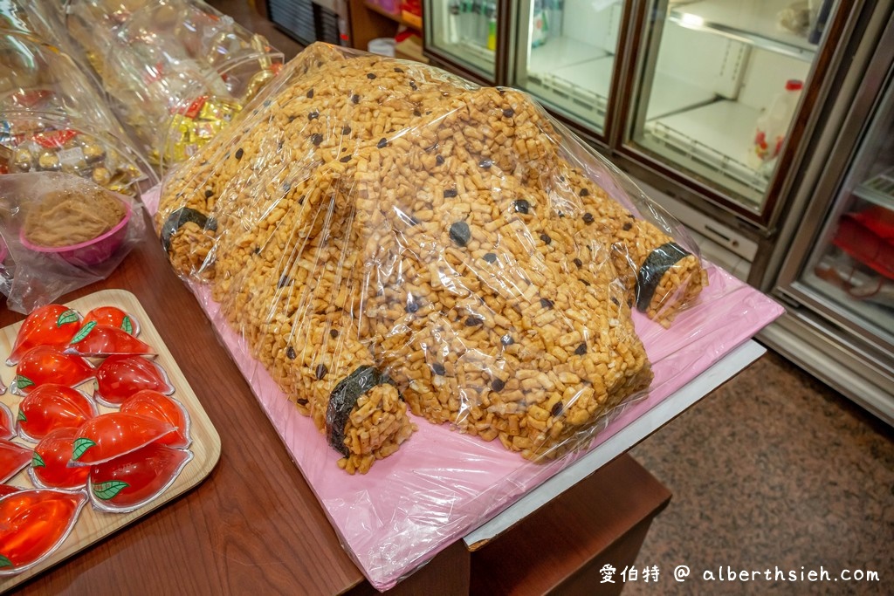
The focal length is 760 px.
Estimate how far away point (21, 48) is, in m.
1.32
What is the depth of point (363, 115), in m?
0.93
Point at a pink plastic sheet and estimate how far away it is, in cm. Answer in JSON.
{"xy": [461, 462], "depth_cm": 82.1}
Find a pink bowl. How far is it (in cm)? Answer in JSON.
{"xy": [88, 247], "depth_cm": 105.2}
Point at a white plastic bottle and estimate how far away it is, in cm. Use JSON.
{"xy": [775, 123], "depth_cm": 161.2}
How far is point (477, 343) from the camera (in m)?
0.82
